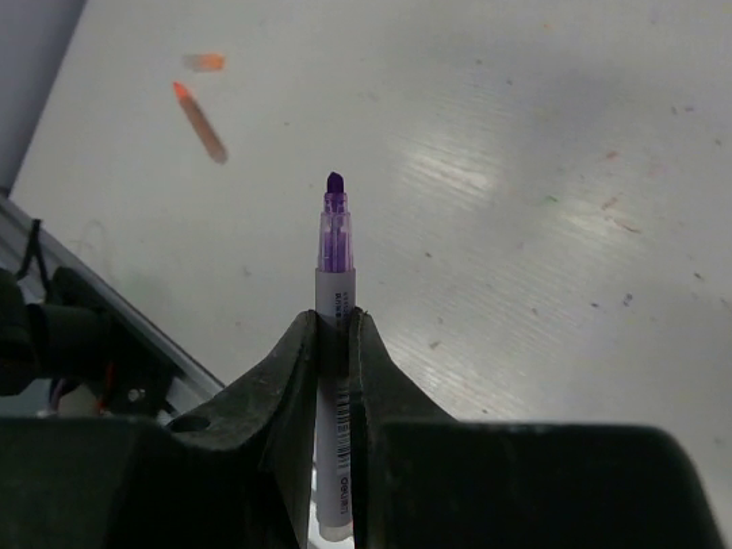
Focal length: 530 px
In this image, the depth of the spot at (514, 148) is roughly 31.6cm.
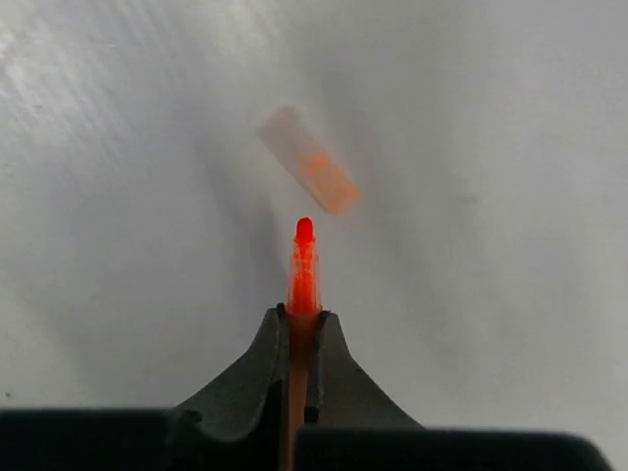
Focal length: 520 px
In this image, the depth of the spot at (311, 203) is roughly 18.3cm.
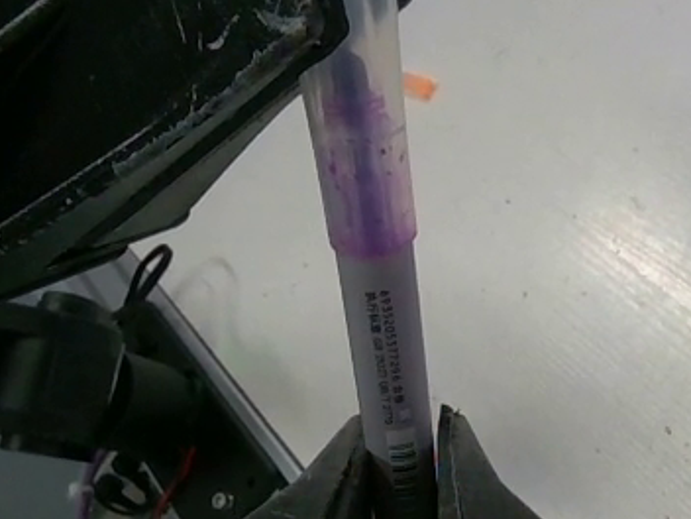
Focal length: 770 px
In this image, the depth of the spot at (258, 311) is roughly 53.3cm.
